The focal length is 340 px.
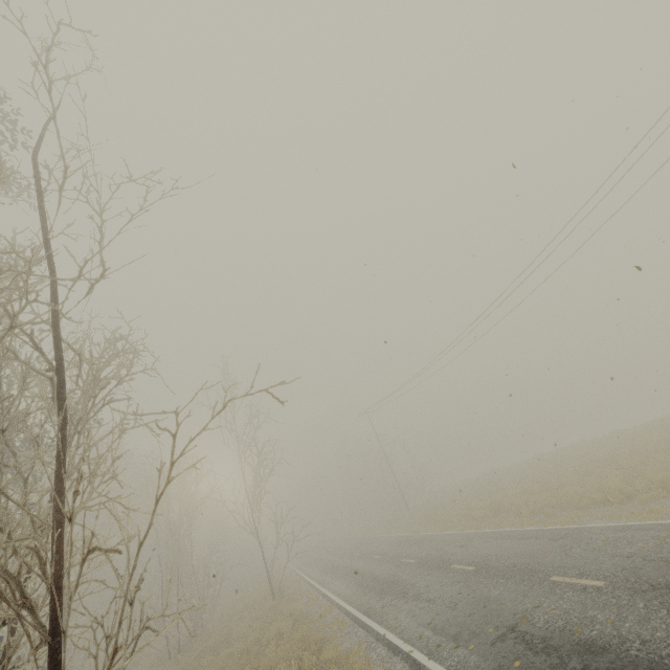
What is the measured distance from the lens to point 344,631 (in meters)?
11.5

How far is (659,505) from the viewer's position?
10.7m

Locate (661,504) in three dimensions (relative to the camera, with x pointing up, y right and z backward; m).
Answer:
(-5.40, 10.41, -10.70)

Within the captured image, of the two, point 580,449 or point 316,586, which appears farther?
point 580,449

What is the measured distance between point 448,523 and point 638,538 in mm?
15411

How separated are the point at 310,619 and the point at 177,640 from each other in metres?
8.37

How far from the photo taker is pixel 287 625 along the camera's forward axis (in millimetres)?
13914

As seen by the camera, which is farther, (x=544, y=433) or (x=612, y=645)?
(x=544, y=433)

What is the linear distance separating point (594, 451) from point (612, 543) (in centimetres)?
1977

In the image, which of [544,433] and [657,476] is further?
[544,433]

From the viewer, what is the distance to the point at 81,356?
4508mm

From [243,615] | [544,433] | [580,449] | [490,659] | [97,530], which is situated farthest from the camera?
[544,433]

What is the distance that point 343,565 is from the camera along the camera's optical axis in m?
21.9

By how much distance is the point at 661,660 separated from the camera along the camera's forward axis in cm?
470

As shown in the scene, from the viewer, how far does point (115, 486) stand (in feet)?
98.8

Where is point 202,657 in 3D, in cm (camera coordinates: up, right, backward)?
(-1447, -593, -1501)

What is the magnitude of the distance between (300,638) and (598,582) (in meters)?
9.22

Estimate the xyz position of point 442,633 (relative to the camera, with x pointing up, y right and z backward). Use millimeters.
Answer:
(-7221, 2593, -8094)

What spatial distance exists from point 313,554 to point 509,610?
3359 centimetres

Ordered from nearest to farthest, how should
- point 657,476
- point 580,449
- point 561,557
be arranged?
point 561,557 < point 657,476 < point 580,449

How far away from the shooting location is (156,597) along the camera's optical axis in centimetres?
1912
